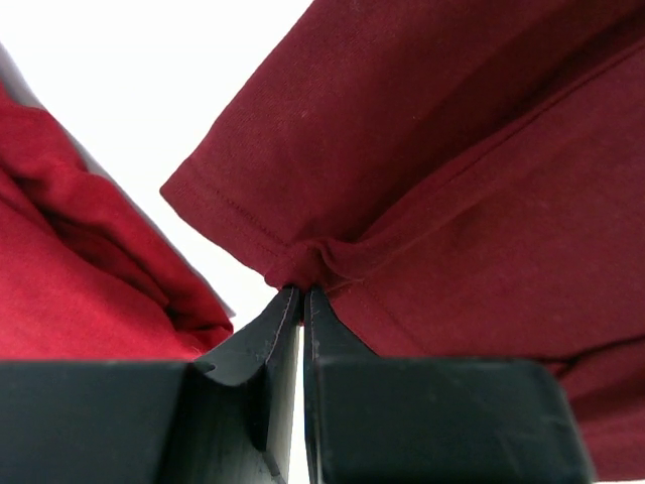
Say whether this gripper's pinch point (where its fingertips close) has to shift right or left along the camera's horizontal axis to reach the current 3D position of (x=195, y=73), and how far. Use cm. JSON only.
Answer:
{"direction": "left", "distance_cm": 3.9}

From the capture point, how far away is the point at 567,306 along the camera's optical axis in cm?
15.7

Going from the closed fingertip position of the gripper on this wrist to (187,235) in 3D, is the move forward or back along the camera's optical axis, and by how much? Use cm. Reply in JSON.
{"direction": "forward", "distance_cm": 3.3}

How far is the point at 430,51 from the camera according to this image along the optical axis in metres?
0.117

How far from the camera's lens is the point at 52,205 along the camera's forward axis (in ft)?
0.535

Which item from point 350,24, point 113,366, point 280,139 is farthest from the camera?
point 280,139

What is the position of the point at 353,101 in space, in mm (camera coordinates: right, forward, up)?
(11, 127, 48)

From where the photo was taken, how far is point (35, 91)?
0.157 meters

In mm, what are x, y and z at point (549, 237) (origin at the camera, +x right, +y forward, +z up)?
(85, 144, 4)

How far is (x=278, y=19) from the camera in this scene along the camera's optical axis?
0.124 m

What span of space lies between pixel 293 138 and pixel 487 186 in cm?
6.9

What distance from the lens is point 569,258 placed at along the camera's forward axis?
0.482 ft

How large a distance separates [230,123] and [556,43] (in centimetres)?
10.4

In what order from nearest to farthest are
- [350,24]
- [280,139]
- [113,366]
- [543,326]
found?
[113,366] → [350,24] → [280,139] → [543,326]

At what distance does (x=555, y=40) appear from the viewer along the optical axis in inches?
4.44

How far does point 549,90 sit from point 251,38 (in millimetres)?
96

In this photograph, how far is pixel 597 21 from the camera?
0.108 m

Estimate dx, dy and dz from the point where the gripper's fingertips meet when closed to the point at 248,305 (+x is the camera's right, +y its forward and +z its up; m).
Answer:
(-0.030, 0.050, -0.012)

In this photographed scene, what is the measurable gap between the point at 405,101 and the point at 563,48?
47mm

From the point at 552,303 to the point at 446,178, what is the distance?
7.1 cm

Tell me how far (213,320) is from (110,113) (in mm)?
104

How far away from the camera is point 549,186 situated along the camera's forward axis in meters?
0.135

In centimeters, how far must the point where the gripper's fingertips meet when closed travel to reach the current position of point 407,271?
4.5

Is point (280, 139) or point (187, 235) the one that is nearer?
point (280, 139)

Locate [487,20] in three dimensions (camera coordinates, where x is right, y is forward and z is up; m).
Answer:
(0.048, 0.111, 0.065)

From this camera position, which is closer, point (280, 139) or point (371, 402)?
point (371, 402)

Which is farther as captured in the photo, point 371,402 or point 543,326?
point 543,326
